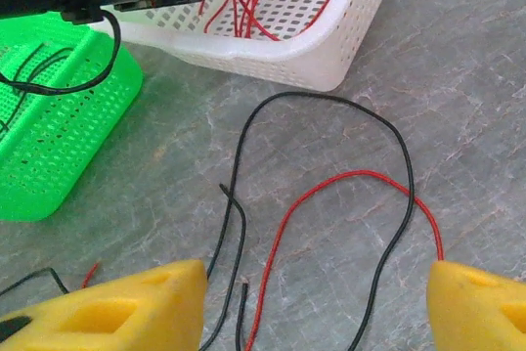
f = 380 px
<question>Suppose a robot must pull the green basket near column 51, row 134, not push it, so it ends up further off-centre in the image. Which side of the green basket near column 51, row 134 should the gripper hold, left or right?</question>
<answer>left</answer>
<question>To grab the green basket near column 51, row 134, should the gripper move toward the right or left side of the image?</question>
<answer>left</answer>
